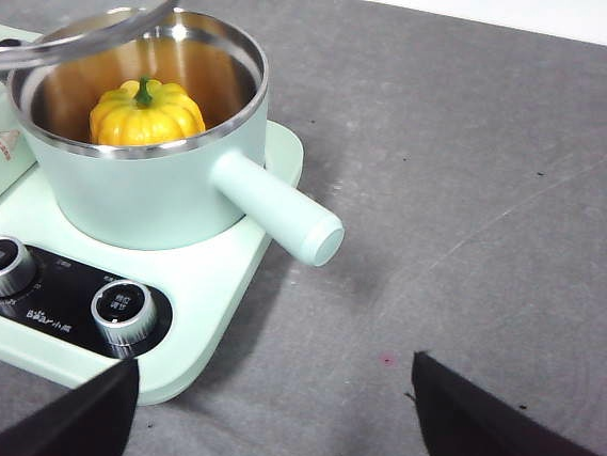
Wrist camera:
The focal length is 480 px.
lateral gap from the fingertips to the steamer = Left: 6.9 cm.
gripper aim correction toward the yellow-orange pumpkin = Left: 8.8 cm, then up: 4.3 cm.
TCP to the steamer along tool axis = 16.8 cm.
